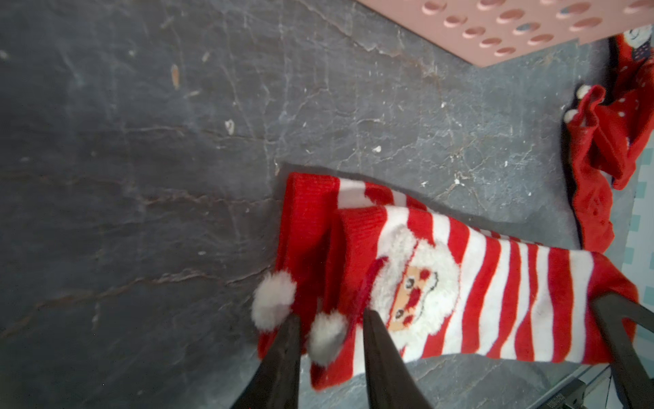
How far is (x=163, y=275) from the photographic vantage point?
8.0 cm

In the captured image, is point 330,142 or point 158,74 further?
point 330,142

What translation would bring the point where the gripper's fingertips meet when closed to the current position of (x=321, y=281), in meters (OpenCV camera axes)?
(-0.004, -0.018, 0.002)

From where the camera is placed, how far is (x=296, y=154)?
3.89 inches

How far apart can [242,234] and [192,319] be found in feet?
0.111

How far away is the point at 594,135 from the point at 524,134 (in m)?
0.122

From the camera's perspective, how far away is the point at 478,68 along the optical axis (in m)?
0.154

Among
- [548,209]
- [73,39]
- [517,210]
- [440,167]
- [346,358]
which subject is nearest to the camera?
[73,39]

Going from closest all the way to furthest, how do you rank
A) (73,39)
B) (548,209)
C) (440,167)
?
(73,39) → (440,167) → (548,209)

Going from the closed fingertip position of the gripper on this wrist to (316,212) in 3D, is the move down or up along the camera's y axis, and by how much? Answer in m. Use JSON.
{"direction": "up", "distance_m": 0.045}

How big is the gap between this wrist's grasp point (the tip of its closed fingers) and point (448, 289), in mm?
64

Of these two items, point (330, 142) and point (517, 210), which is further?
point (517, 210)

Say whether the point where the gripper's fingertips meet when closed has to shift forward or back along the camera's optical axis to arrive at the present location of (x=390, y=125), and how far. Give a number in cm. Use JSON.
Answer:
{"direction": "forward", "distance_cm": 2.7}

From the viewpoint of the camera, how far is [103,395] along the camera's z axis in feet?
0.247

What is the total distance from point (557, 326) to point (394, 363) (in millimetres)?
181

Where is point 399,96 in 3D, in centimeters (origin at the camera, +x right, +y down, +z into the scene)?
(3.7, -5.1, 12.3)

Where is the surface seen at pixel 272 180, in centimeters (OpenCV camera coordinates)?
(-2.4, -0.7, 9.5)

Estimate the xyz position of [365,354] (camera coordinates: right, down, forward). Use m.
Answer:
(0.014, 0.056, 0.088)

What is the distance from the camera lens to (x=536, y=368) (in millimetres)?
256

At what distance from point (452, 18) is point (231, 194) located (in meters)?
0.123

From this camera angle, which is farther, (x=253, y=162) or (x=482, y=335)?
(x=482, y=335)

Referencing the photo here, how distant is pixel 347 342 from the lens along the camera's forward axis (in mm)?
92

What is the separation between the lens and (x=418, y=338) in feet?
0.377

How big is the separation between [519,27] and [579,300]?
18.5 cm

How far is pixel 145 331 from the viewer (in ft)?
0.260

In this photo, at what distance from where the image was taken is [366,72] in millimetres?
111

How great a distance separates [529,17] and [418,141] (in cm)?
6.5
